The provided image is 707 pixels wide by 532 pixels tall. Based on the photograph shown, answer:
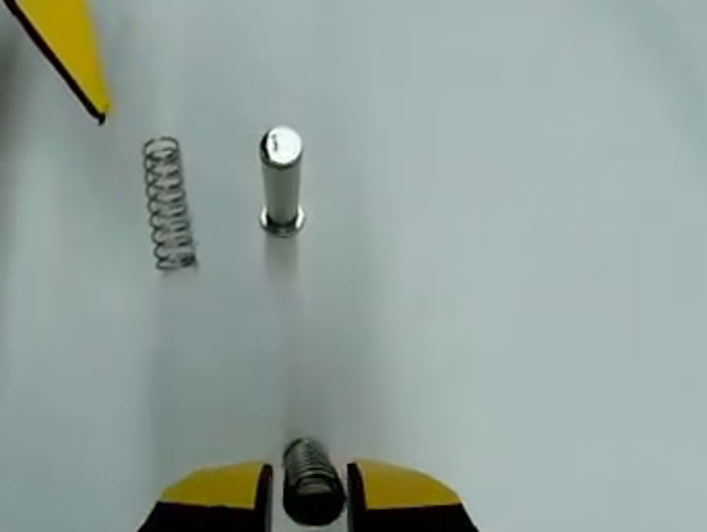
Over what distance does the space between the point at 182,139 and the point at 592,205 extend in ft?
0.637

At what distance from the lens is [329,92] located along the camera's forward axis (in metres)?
0.187

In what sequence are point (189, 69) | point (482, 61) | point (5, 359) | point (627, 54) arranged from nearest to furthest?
point (5, 359)
point (189, 69)
point (482, 61)
point (627, 54)

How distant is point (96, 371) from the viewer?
0.466 ft

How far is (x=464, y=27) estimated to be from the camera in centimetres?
21.2

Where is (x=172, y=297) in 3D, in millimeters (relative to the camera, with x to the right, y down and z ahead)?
(-68, 12, 154)

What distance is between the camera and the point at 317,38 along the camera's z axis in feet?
0.640

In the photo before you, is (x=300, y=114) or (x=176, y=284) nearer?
(x=176, y=284)

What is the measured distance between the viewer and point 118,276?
0.153 meters

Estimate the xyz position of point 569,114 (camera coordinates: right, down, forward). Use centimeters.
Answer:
(11.9, -8.1, 20.7)

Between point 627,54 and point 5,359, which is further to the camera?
point 627,54

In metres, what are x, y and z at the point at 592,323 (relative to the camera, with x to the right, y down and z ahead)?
(0.110, 0.025, 0.178)

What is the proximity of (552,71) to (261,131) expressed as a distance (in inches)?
6.61

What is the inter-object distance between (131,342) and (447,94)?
177 millimetres

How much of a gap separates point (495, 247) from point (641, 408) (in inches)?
4.42

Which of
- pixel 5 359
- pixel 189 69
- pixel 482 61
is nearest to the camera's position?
pixel 5 359

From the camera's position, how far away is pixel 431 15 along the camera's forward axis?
21.1cm

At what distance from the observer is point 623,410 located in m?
0.170

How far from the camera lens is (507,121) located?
0.198 meters

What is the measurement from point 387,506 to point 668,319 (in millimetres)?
193

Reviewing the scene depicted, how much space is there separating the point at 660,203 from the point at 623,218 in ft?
0.128

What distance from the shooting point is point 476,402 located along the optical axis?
0.529 feet

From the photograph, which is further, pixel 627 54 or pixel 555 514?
pixel 627 54
